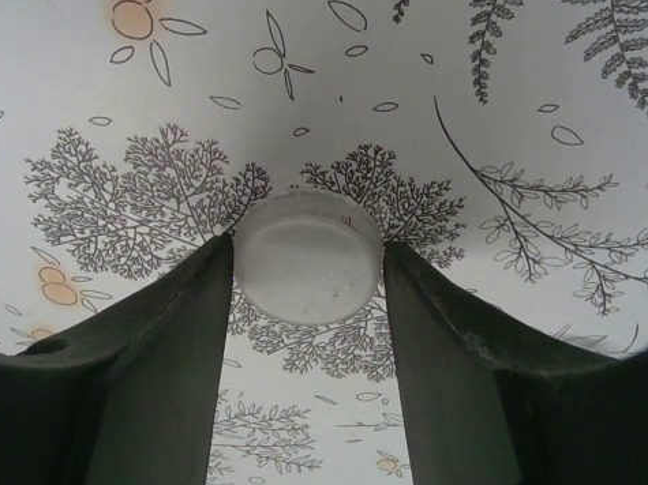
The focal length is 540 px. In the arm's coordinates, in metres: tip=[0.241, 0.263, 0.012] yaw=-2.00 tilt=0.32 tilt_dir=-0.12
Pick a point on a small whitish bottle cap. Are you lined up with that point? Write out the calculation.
Small whitish bottle cap: pixel (308, 258)
Spot straight below the gripper: (307, 249)
Gap right in the image: about 0.002 m
Gap up in the image: about 0.005 m
Image right, in the arm's axes = (cos(yaw), sin(yaw)) = (cos(-2.00), sin(-2.00)) = (-0.416, -0.909)
Image up, in the arm's axes = (-sin(yaw), cos(yaw)) = (0.909, -0.416)
Move = gap right * image right + gap up * image up = 0.002 * (-0.416, -0.909) + 0.005 * (0.909, -0.416) = (0.004, -0.004) m
New position = tip + move = (0.241, 0.263) + (0.004, -0.004) = (0.245, 0.259) m
Distance to move = sqrt(0.004^2 + (-0.004)^2) = 0.006 m
Lined up (within 0.02 m)? 0.006 < 0.02, so yes
